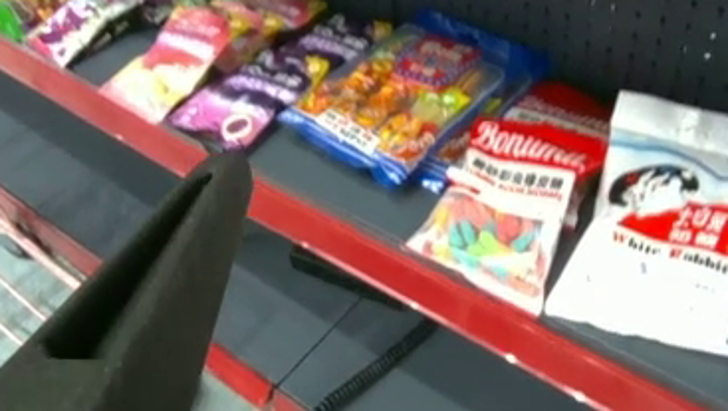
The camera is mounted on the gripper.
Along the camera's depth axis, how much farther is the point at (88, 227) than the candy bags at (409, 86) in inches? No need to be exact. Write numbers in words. Twenty-one inches
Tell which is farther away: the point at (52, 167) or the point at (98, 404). The point at (52, 167)
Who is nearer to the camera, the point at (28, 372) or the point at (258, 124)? The point at (28, 372)
